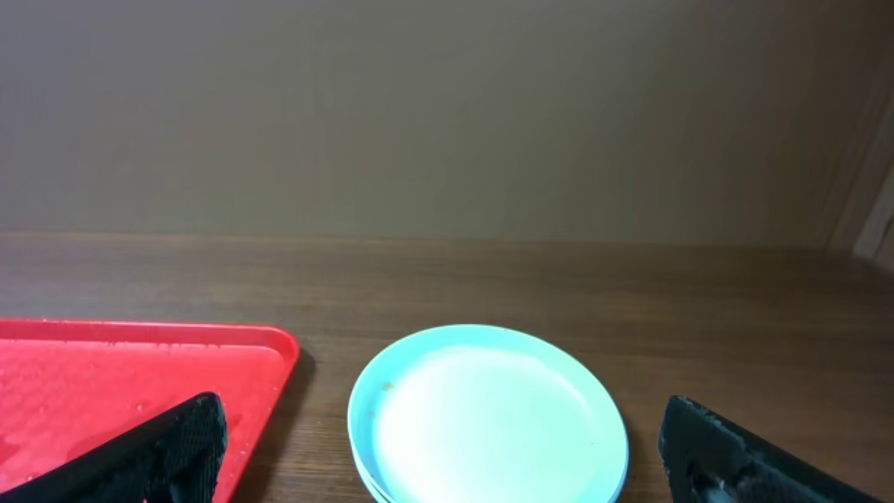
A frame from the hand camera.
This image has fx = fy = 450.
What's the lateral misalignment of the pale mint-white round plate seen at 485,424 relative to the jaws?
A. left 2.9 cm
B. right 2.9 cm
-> B
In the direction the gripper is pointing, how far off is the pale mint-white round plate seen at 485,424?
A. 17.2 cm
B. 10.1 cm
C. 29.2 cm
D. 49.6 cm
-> A
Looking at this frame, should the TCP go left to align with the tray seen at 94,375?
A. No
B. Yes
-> B
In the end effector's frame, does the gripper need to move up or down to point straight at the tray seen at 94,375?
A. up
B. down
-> B
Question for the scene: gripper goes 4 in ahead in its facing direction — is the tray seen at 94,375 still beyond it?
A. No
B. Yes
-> B
